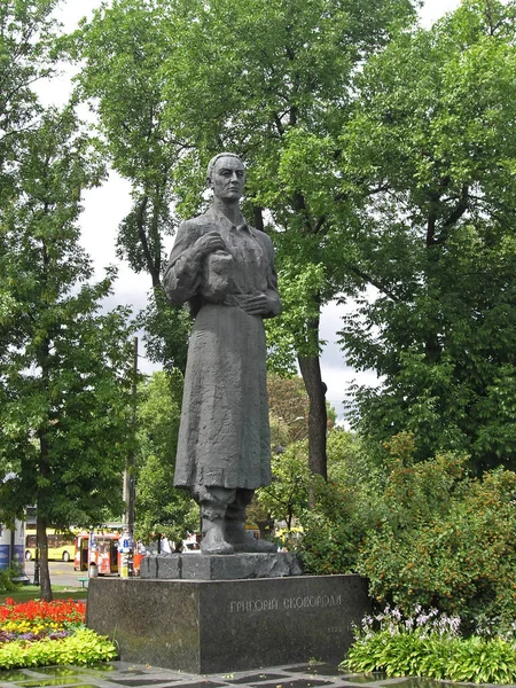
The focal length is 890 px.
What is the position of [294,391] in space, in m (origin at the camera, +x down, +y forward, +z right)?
(2.74, 51.06, 2.08)

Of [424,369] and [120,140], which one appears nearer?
[424,369]

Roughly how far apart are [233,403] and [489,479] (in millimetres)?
3402

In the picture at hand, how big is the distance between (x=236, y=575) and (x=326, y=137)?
15.2 meters

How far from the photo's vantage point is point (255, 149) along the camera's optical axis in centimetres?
2294

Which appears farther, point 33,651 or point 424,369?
point 424,369

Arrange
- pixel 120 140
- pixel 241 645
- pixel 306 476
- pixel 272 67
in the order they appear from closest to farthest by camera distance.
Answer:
pixel 241 645 → pixel 306 476 → pixel 272 67 → pixel 120 140

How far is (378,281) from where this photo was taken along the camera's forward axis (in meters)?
22.8

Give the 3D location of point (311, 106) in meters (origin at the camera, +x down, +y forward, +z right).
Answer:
(-5.93, 22.12, 1.33)

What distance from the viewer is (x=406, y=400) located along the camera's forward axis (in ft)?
68.4

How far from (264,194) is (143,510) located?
22356mm

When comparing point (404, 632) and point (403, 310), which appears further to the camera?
point (403, 310)

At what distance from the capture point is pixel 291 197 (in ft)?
73.2

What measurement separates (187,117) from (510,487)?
1487 cm

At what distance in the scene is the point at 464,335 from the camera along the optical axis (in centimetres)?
2003

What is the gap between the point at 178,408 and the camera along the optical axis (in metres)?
27.8

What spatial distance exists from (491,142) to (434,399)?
563 cm

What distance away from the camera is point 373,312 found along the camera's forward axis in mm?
21969

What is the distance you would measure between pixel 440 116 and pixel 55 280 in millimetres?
9604

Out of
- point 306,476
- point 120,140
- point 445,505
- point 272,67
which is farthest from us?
point 120,140

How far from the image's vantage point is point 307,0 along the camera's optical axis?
21984mm

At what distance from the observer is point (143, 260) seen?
28.2 metres

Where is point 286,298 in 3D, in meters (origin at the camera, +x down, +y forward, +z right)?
(-1.01, 19.78, 0.63)
